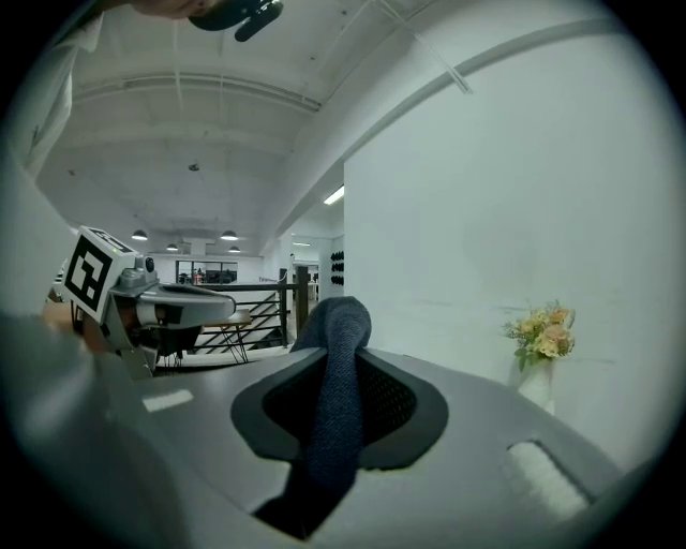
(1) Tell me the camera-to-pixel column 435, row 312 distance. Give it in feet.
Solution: 2.0 ft
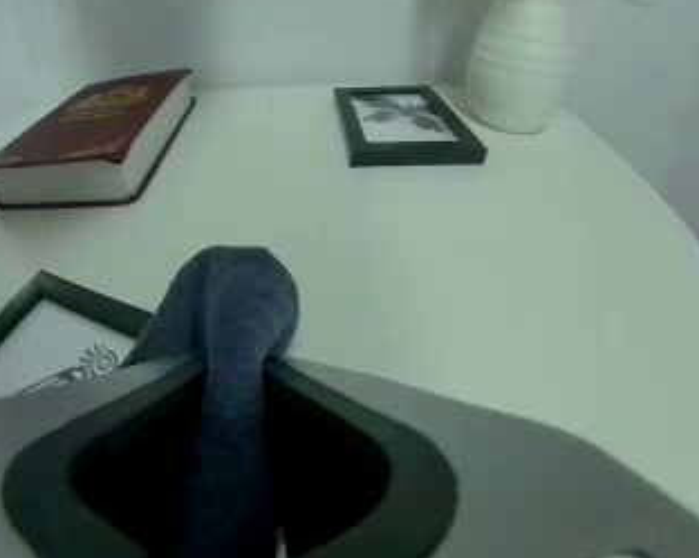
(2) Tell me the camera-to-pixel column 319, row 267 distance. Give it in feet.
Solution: 0.6 ft
